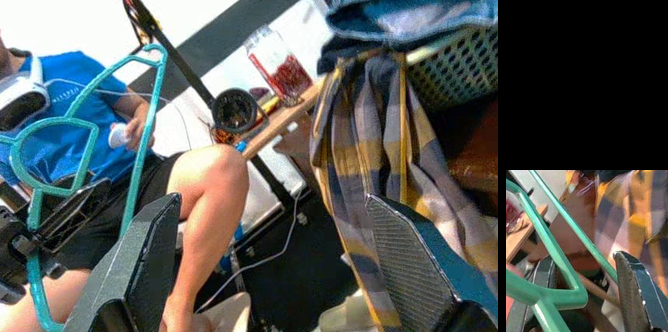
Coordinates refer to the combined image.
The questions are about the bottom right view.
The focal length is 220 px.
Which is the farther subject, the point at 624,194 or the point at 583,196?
the point at 583,196

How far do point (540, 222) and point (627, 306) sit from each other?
0.061 metres

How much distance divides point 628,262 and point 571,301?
0.028 metres

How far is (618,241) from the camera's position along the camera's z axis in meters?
0.440

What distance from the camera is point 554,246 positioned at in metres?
0.108

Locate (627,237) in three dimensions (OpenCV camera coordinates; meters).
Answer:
(0.074, -0.026, 0.415)

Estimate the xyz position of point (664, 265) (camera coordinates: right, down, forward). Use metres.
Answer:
(0.125, 0.023, 0.370)

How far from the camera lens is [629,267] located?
9.1 centimetres

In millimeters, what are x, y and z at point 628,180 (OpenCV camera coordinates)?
(74, -125, 389)

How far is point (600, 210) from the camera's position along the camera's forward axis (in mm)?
460

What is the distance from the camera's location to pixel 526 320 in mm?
69

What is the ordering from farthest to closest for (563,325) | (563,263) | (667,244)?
(667,244) > (563,263) > (563,325)

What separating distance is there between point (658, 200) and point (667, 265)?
105 mm

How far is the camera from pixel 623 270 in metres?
0.097

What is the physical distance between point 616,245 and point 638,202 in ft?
0.339

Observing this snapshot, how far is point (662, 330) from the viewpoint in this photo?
67mm

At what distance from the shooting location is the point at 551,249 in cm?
10.7

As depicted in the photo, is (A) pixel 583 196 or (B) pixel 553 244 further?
(A) pixel 583 196

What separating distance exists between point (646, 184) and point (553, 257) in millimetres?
304

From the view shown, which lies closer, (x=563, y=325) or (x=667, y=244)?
(x=563, y=325)

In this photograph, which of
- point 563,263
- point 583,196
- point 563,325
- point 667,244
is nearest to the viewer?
point 563,325

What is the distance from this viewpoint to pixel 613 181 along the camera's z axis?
422mm

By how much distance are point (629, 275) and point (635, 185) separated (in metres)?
0.321
